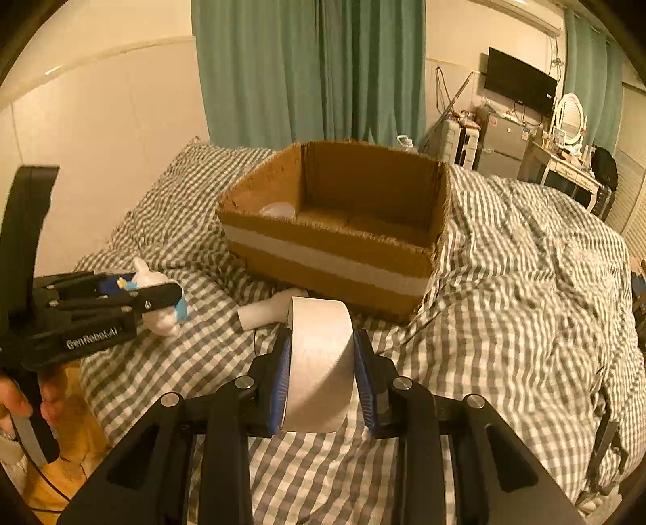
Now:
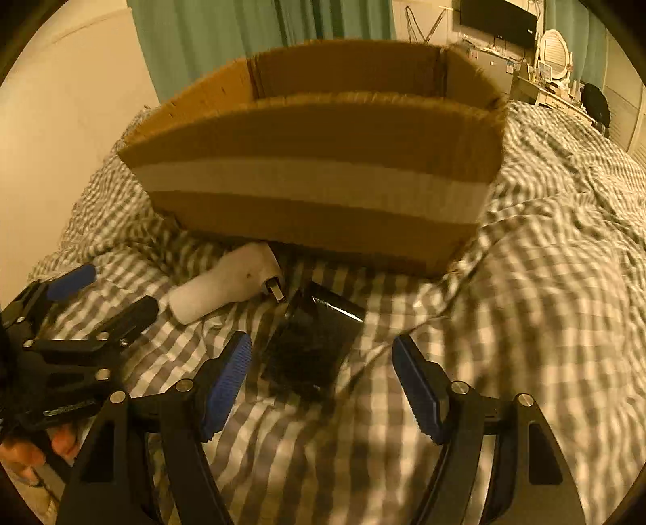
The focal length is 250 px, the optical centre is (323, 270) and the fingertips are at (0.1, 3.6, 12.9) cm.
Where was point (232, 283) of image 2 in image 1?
[279, 311]
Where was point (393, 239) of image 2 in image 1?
[378, 300]
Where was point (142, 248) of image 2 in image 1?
[210, 273]
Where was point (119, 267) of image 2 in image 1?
[194, 284]
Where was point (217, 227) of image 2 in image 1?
[274, 274]
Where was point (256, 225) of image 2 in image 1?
[301, 279]
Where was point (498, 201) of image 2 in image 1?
[461, 277]
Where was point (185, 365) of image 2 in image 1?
[239, 356]
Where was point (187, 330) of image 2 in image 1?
[244, 335]
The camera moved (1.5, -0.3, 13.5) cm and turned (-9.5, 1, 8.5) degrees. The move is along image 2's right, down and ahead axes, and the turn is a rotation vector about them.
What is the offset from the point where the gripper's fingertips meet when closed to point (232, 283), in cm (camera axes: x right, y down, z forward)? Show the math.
In image 1: (279, 311)
Lens distortion: too large to triangulate
Depth by eye ≈ 18.4 cm
Right of the camera ≈ -7.1 cm
Down from the camera ≈ 1.0 cm
Offset = (right, down, depth) - fingertips = (-7.1, 1.0, 18.4) - (0.1, 3.6, 12.9) = (-7.2, -2.6, 5.5) cm
Between the fingers? no
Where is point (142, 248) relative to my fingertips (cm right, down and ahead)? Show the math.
In image 1: (210, 273)
Lens distortion: too large to triangulate
Depth by eye ≈ 22.3 cm
Right of the camera ≈ -20.1 cm
Down from the camera ≈ -2.5 cm
Offset = (right, down, depth) - fingertips = (-20.1, -2.5, 22.3) - (0.1, 3.6, 12.9) = (-20.2, -6.1, 9.4) cm
Between the fingers? no
